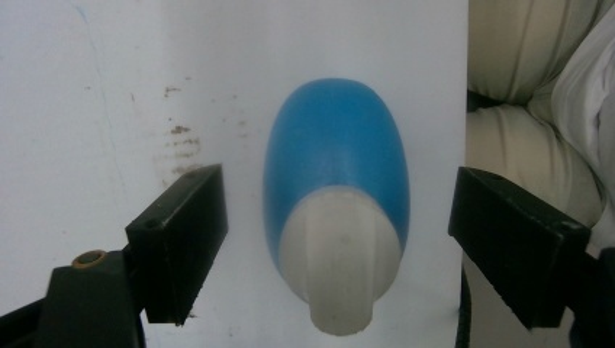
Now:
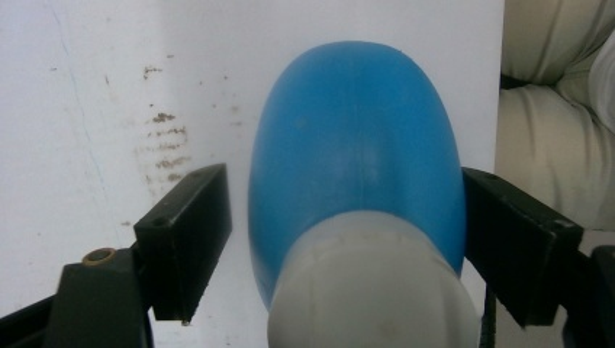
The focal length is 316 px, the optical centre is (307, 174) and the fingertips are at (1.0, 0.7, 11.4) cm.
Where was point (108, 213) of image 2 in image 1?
[126, 214]
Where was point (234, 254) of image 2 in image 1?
[231, 254]
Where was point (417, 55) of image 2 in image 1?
[384, 89]
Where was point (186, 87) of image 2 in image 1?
[200, 104]
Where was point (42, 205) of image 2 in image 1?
[68, 206]
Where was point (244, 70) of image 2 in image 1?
[251, 91]
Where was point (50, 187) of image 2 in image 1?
[76, 190]
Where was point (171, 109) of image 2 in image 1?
[187, 122]
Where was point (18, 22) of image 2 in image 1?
[60, 49]
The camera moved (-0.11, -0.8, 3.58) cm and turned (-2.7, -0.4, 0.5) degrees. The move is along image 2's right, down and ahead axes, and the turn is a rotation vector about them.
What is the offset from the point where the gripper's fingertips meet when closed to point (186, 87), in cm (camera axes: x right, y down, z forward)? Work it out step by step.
Match in image 1: (200, 104)
Lens distortion: small
With the camera's turn undone = (200, 104) rotated by (2.7, 0.4, -0.5) degrees = (201, 89)
Parallax in x = 201 - 186 = 15 px
Pixels from centre = 201 - 307 = -106 px
Depth = (focal length * move right - pixels from centre * move ahead) / parallax = (316 * (-0.11) - (-106) * 3.58) / 15 = (-34.76 - (-379.48)) / 15 = 344.72 / 15 = 23.0 cm
Right of the camera = (x - centre x) * depth / focal length = (186 - 307) * 23.0 / 316 = -8.8 cm
Down from the camera = (y - centre y) * depth / focal length = (87 - 174) * 23.0 / 316 = -6.3 cm
Offset = (right, down, depth) - fingertips = (-8.8, -6.3, 23.0) - (1.0, 0.7, 11.4) = (-9.8, -7.0, 11.6) cm
If I closed now, would that point be between the fingertips? no
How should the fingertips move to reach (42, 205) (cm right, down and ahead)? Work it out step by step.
Match in image 1: (68, 206)
Lens distortion: small
With the camera's turn undone = (68, 206) rotated by (2.7, 0.4, -0.5) degrees = (73, 193)
Parallax in x = 73 - 42 = 31 px
Pixels from centre = 73 - 307 = -234 px
Depth = (focal length * move right - pixels from centre * move ahead) / parallax = (316 * (-0.11) - (-234) * 3.58) / 31 = (-34.76 - (-837.72)) / 31 = 802.96 / 31 = 25.9 cm
Right of the camera: about -22.0 cm
Down from the camera: about 2.6 cm
Offset = (right, down, depth) - fingertips = (-22.0, 2.6, 25.9) - (1.0, 0.7, 11.4) = (-23.0, 1.9, 14.5) cm
If I closed now, would that point be between the fingertips? no
